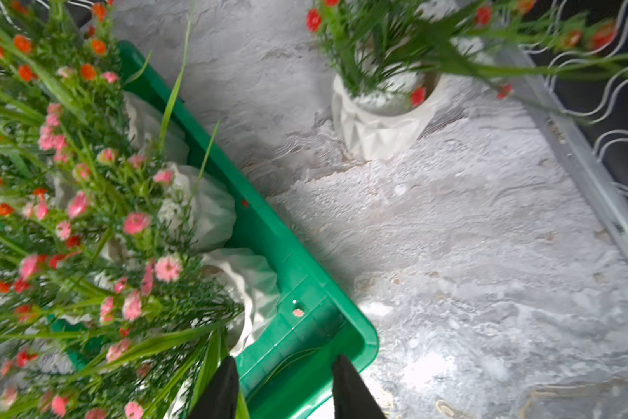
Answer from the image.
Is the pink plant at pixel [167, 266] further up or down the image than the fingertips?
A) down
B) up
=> B)
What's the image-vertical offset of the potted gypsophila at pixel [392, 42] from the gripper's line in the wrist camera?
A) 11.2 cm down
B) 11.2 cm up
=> B)
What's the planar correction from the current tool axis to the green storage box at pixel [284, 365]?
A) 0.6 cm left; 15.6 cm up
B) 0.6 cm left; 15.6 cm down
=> B)
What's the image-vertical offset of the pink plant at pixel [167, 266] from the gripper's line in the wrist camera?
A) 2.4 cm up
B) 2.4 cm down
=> A)
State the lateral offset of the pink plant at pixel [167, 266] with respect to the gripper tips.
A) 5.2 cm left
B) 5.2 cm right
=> A)
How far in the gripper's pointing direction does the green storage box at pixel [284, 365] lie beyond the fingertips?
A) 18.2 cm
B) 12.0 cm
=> B)
